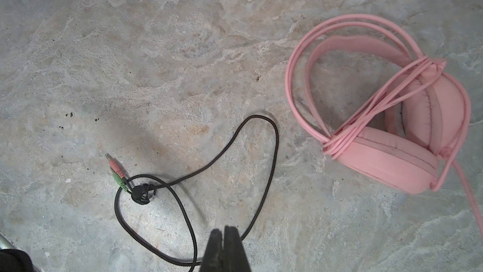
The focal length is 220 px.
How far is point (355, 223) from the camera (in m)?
0.32
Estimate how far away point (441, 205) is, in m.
0.31
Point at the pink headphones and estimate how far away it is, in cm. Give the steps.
Position in the image: (398, 160)
Edge pixels: (388, 185), (464, 88)
Apparent size = sqrt((464 - 388)^2 + (185 - 88)^2) = 123 px
Real size: about 13.2 cm
Depth = focal length * real size / apparent size = 220 * 13.2 / 123 = 23.6 cm
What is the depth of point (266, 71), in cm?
35.2
